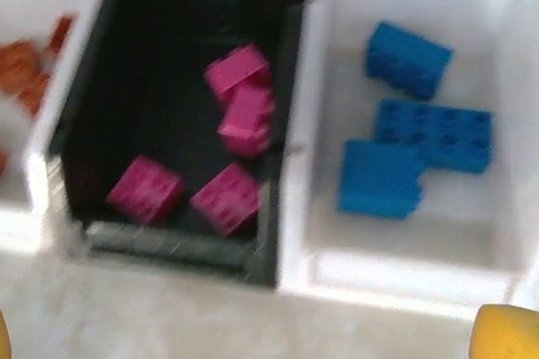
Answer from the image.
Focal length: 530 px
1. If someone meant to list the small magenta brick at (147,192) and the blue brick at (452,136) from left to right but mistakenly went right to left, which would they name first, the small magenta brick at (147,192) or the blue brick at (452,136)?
the blue brick
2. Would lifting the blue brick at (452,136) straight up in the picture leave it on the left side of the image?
no
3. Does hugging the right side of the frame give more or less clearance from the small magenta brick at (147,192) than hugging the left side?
more
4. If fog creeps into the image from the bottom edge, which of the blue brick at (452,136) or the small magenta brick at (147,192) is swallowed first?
the small magenta brick
